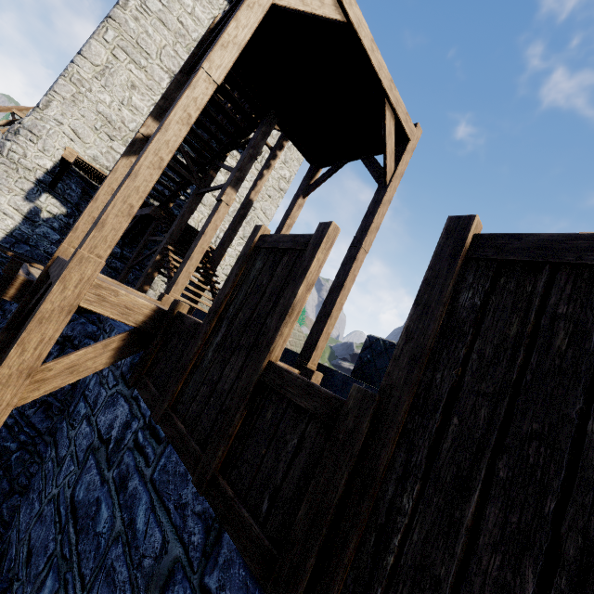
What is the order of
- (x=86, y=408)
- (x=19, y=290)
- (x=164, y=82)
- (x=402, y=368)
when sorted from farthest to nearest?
(x=164, y=82) > (x=19, y=290) > (x=86, y=408) > (x=402, y=368)

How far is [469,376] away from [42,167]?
521 inches

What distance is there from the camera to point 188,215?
8.90m

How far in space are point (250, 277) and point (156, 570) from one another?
234 cm

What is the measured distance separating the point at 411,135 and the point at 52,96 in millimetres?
11909

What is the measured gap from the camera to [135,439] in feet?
9.98

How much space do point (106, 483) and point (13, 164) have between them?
445 inches

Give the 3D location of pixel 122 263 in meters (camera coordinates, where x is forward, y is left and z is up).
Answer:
(11.98, 7.05, 1.37)

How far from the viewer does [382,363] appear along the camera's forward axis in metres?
5.79

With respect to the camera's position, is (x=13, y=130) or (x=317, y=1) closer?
(x=317, y=1)

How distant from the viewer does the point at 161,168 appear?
11.3ft

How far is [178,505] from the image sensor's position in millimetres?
2223

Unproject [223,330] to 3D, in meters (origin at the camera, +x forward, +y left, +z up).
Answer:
(2.83, 0.70, -0.32)

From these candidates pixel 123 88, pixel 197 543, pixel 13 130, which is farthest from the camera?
pixel 123 88

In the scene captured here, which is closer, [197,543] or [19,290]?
[197,543]

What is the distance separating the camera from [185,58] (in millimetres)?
12508

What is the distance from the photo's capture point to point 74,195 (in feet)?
34.9

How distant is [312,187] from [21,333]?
7240 millimetres

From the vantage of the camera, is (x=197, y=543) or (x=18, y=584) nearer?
(x=197, y=543)

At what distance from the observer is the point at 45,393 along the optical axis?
310 cm

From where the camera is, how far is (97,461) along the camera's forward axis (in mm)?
3354

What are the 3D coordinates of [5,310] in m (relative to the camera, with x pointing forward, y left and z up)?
(7.25, 7.12, -0.33)

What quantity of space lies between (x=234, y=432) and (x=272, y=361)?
562 millimetres
